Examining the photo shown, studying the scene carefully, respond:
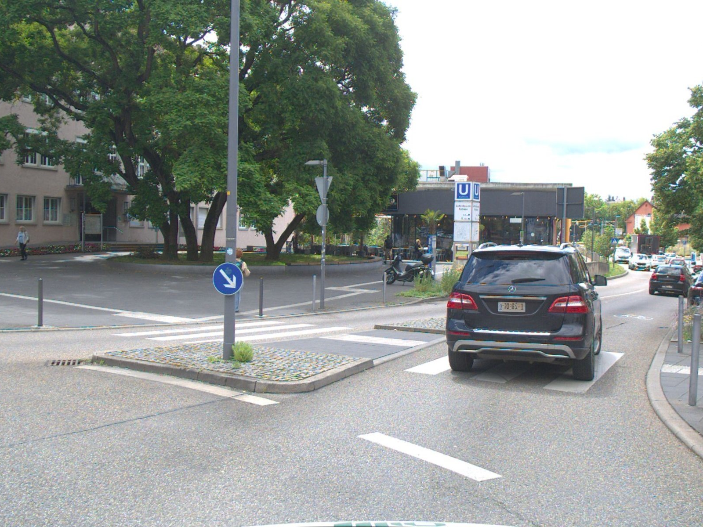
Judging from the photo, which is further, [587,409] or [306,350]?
[306,350]

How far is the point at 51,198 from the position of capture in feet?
142

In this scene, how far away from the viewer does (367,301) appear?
2274 cm

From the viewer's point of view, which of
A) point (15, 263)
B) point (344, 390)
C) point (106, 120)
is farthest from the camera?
point (15, 263)

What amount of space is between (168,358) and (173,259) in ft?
83.8

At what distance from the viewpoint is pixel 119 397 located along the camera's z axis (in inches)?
301

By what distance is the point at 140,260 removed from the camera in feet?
113

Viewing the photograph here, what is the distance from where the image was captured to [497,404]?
25.6 feet

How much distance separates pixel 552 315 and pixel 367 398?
2.44 meters

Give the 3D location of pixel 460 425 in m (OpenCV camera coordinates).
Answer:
(1.03, 1.46, 6.73)

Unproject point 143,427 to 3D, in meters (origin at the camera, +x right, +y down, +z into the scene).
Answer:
(-1.85, 1.39, 6.32)

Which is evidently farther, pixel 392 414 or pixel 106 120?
pixel 106 120

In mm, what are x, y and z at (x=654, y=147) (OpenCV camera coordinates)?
(7084, -2581, 16581)

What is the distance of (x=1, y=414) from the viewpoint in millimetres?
6784

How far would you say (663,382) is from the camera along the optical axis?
9.15m

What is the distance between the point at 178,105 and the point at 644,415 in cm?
2034

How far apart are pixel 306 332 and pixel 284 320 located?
2770mm

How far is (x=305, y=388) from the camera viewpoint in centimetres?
806

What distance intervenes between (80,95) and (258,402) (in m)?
29.6

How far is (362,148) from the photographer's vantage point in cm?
3033

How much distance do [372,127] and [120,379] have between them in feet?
76.0

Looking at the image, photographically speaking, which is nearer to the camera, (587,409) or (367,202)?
(587,409)

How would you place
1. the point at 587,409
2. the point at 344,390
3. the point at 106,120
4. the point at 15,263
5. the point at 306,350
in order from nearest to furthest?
the point at 587,409, the point at 344,390, the point at 306,350, the point at 106,120, the point at 15,263
